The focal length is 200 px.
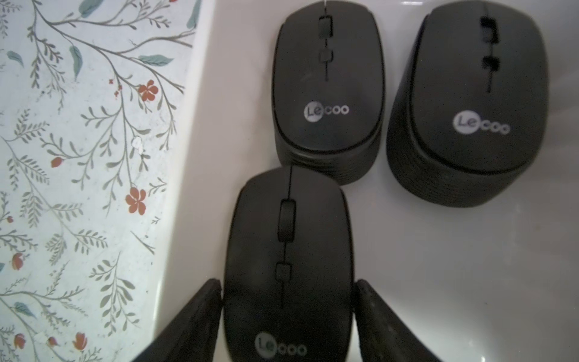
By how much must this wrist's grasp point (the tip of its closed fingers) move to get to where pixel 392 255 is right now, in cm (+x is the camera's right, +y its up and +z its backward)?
(6.2, 0.8, -2.5)

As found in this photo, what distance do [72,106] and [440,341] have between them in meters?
0.30

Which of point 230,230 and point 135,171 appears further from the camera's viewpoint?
point 135,171

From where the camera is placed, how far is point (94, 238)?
152mm

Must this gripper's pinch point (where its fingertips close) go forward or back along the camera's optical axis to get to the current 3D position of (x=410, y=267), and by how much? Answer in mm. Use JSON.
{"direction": "forward", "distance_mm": 23}

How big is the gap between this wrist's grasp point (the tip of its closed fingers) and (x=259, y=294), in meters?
0.02

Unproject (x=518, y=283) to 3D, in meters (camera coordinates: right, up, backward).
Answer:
(0.126, -0.053, -0.110)

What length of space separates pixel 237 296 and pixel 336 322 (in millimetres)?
41

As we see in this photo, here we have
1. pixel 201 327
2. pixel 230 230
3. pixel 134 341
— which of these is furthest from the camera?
pixel 134 341

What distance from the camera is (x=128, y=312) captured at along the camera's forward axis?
0.472ft

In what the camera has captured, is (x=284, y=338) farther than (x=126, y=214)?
No

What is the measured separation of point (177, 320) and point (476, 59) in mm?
160

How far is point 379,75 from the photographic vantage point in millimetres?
101

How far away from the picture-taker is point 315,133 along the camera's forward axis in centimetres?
9.9

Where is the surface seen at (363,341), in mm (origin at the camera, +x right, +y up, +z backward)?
(31, -61, -81)

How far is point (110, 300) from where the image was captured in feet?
0.48

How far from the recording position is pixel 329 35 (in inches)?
4.18

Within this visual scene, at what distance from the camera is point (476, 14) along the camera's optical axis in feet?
0.32

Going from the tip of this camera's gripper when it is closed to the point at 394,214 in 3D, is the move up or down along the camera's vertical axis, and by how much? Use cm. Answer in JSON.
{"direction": "up", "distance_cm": 3.0}

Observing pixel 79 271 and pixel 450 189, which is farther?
pixel 79 271

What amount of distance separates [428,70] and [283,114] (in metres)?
0.07

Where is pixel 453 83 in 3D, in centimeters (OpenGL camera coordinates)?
(7.7, 4.1, -9.4)

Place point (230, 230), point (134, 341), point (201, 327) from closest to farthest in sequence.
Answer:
point (201, 327) < point (230, 230) < point (134, 341)

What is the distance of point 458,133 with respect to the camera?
3.53 inches

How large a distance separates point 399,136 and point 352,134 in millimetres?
26

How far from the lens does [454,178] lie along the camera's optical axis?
9.1 cm

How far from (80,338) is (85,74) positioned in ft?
0.61
